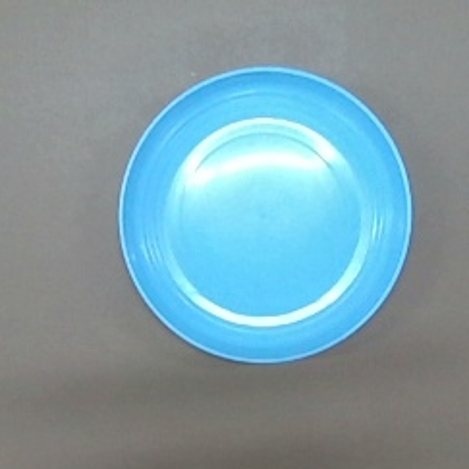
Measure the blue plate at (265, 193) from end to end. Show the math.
Actual span ≈ 19.7 cm
Edge pixels: (266, 68), (266, 361)
Span in pixels = 361 - 68 = 293 px
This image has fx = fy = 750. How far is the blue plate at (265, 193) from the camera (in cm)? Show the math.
Depth = focal length * actual span / span in pixels = 750 * 19.7 / 293 = 50.4 cm
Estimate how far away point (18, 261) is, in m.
0.54
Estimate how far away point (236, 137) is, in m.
0.51
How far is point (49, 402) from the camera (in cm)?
55.4
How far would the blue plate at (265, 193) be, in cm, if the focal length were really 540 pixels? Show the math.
Depth = focal length * actual span / span in pixels = 540 * 19.7 / 293 = 36.3 cm
